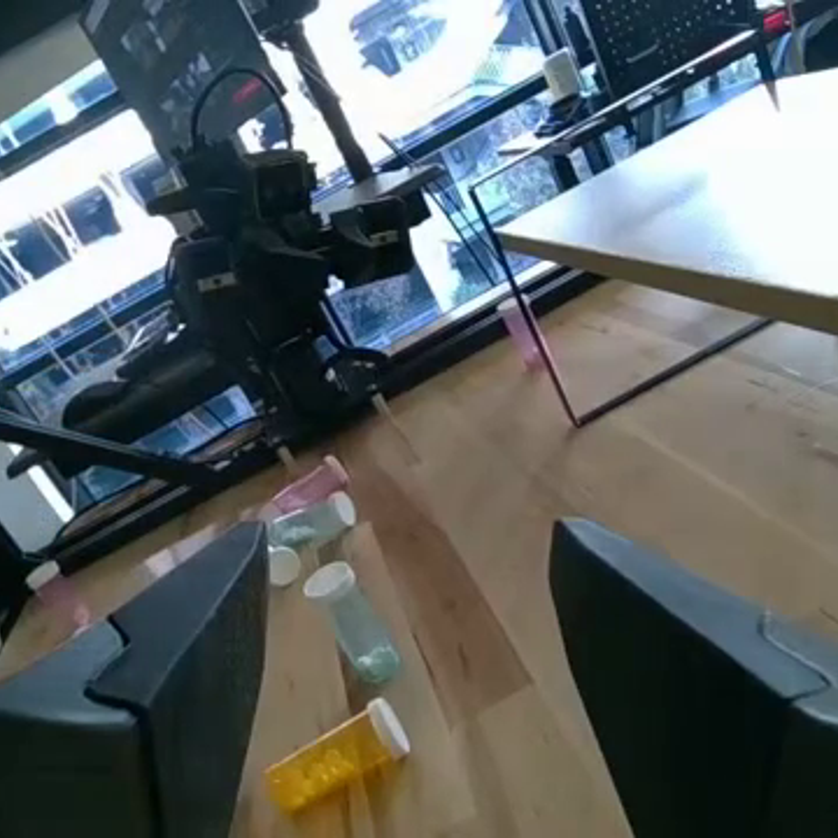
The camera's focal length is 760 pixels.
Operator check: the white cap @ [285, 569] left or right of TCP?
Left

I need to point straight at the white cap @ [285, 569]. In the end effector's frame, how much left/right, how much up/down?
Left 5.6 centimeters, down 23.0 centimeters

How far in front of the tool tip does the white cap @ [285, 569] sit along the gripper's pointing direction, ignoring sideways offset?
Approximately 36.6 centimeters

